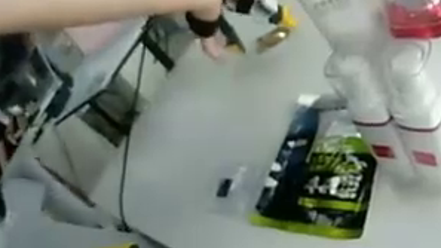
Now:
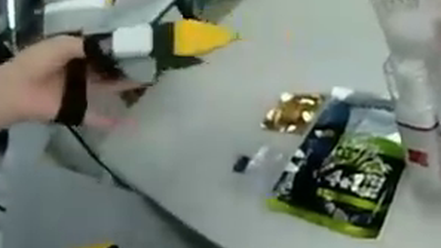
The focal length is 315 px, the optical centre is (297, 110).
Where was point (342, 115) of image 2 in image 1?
[311, 121]
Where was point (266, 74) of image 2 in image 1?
[235, 94]
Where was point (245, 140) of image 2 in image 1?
[225, 163]
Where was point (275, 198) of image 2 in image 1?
[259, 214]
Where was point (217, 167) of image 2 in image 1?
[202, 194]
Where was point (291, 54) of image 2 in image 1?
[256, 70]
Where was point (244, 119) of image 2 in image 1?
[221, 143]
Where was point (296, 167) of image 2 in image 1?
[275, 181]
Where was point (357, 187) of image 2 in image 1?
[335, 190]
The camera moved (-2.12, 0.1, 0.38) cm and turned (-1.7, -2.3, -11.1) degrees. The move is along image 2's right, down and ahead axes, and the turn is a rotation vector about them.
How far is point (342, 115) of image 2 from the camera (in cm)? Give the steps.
Match in image 1: (311, 121)
Lens distortion: small
Without the rotation = (311, 121) rotated by (1.7, 2.3, 11.1) degrees = (322, 115)
Shift in x = 322 - 342 = -20 px
Pixels from centre = 322 - 297 = 25 px
Depth = (focal length * move right - pixels from centre * move ahead) / shift = (315 * (-2.12) - 25 * 0.38) / (-20) = (-667.8 - 9.5) / (-20) = -677.3 / (-20) = 33.9 cm
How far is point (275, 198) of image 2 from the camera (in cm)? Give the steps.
Match in image 1: (259, 214)
Lens distortion: too large to triangulate
Depth: about 28.9 cm
